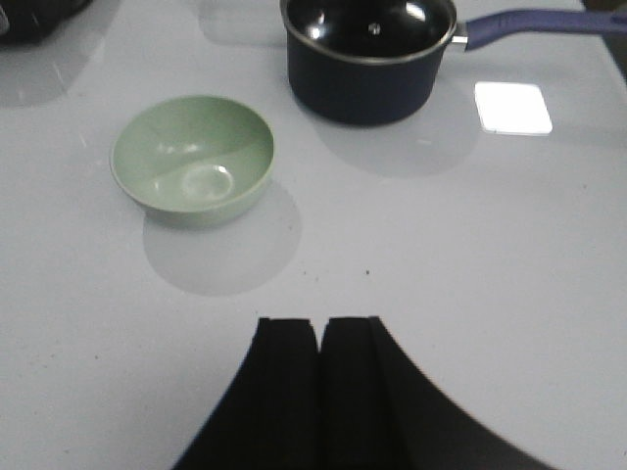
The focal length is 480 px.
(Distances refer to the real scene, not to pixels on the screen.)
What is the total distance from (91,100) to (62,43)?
0.112m

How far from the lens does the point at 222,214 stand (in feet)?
1.286

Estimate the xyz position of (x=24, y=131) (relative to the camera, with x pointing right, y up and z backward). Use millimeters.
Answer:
(-285, 92, -484)

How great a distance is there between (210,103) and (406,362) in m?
0.397

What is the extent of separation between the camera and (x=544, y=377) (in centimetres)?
35.9

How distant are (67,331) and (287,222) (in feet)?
0.636

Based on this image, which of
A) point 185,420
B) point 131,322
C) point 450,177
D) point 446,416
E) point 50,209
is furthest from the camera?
point 450,177

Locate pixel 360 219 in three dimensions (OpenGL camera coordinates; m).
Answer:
(0.045, 0.004, -0.437)

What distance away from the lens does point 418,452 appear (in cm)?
7.0

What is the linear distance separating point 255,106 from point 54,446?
0.356m

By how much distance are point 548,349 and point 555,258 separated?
88 mm

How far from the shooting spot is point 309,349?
0.338ft

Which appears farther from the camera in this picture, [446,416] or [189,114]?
[189,114]

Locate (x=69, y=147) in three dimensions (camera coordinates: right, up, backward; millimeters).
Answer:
(-236, 75, -475)

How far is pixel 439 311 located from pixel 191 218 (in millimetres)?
211

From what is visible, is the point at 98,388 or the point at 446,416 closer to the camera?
the point at 446,416

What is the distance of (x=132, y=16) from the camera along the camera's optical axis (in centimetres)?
60.5

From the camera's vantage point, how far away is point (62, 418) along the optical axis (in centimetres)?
33.1

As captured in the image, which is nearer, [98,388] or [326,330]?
[326,330]

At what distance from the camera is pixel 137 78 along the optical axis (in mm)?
537

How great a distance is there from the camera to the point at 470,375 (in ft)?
1.176

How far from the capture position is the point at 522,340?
0.376 metres

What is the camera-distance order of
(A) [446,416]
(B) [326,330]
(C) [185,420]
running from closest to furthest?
(A) [446,416]
(B) [326,330]
(C) [185,420]
